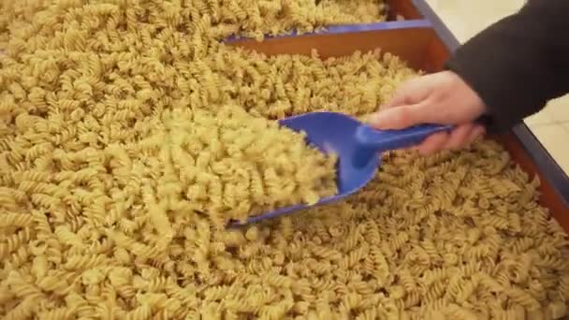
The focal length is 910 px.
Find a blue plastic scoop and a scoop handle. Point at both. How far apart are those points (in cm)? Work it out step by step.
Blue plastic scoop: pixel (347, 150), depth ≈ 97.0 cm
Scoop handle: pixel (397, 136), depth ≈ 90.8 cm
Offset across the image ≈ 4.7 cm
Depth offset = 97.0 − 90.8 = 6.2 cm
Total distance = √(offset across the image² + depth offset²) = √(4.7² + 6.2²) = 7.8 cm
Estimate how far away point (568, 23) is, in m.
0.844
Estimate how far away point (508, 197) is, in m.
0.969
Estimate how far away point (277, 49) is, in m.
1.093
